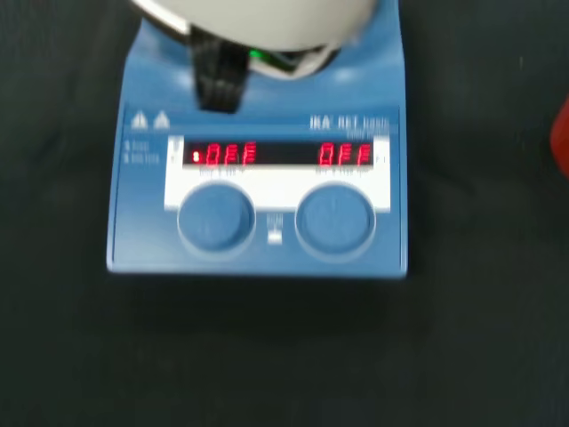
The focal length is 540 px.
[request] How far away does the surface at 297,408 sit from the point where this was shot?
A: 0.079m
B: 0.497m
C: 0.269m
D: 0.145m
[reply] C
[request] Say the depth of the surface at 504,237.
A: 0.657m
B: 0.305m
[reply] B
[request] The surface at 473,84 closer than the surface at 20,270?
A: No
B: Yes
[reply] A
[request] Along the viewing direction, how far away is the surface at 304,324?
A: 0.288m
B: 0.839m
C: 0.492m
D: 0.169m
[reply] A
[request] Compare the surface at 454,76 with the surface at 392,363: which one is closer to the camera?
A: the surface at 454,76
B: the surface at 392,363
[reply] B
